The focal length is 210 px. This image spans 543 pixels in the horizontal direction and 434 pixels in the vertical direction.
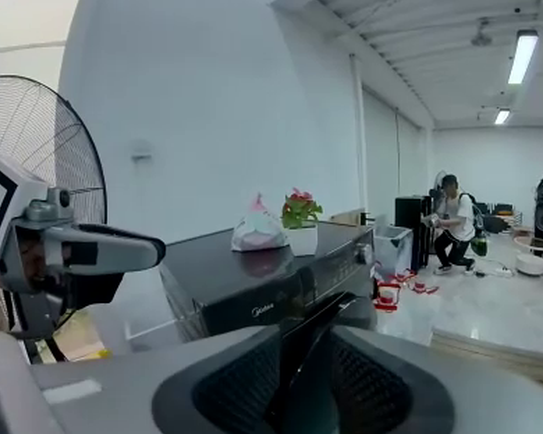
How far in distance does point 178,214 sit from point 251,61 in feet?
3.35

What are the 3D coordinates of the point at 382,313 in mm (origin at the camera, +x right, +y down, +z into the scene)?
(440, 397, 725)

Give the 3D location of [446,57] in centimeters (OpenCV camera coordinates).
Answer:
(210.2, -208.2, 171.9)

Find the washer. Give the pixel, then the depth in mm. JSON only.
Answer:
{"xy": [237, 270], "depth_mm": 445}

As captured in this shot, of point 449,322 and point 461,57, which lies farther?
point 461,57

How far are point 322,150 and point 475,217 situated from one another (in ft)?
7.20

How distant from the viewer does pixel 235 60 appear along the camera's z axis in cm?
110.7

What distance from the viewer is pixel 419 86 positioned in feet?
8.77

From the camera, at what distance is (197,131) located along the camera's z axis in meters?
1.03

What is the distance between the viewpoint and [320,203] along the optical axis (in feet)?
5.51

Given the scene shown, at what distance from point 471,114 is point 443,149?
3.545ft

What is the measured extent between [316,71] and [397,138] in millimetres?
2479

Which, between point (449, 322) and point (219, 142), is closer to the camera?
point (219, 142)

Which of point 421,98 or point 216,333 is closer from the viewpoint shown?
point 216,333

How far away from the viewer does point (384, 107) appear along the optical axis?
9.319 feet

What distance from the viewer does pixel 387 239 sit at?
5.118ft

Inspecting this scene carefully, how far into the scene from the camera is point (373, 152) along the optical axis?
256.6 centimetres

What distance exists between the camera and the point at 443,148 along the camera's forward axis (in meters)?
3.93
